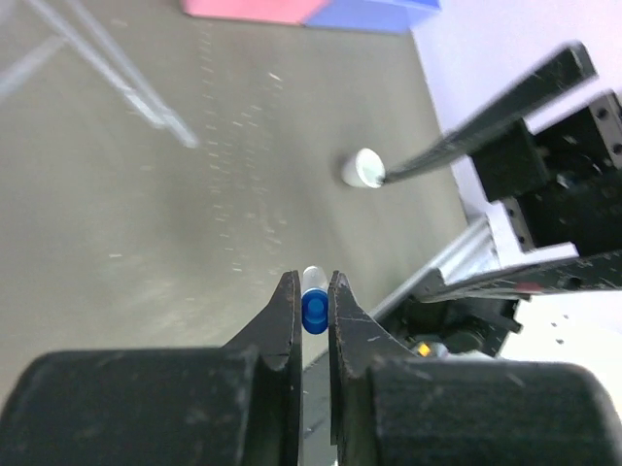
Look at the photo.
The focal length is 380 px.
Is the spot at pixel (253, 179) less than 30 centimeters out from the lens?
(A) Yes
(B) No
(B) No

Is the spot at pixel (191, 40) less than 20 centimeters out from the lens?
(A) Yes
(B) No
(B) No

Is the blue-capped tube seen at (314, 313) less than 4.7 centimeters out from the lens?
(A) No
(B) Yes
(A) No

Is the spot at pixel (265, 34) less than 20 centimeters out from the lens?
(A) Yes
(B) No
(B) No

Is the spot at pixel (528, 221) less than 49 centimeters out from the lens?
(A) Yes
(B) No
(A) Yes

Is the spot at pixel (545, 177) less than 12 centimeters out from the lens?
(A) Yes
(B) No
(B) No

